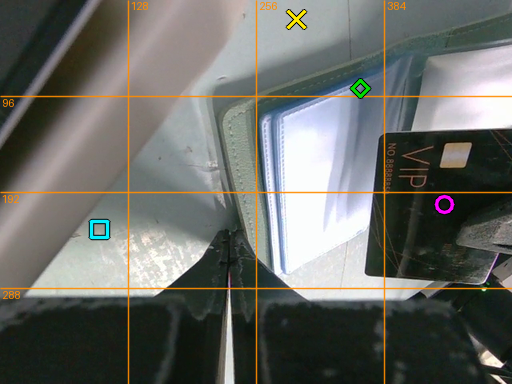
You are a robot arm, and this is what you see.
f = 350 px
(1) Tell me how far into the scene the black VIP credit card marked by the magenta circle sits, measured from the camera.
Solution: It's 5.7 in away.
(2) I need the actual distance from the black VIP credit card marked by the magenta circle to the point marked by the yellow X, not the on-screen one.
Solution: Roughly 3.7 in.
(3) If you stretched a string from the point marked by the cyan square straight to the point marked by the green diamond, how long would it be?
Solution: About 4.2 in apart.
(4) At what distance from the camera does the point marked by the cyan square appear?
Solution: 4.5 in from the camera.
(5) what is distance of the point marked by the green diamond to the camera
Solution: Looks like 5.2 in.
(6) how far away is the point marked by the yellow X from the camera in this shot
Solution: Maybe 4.3 in.
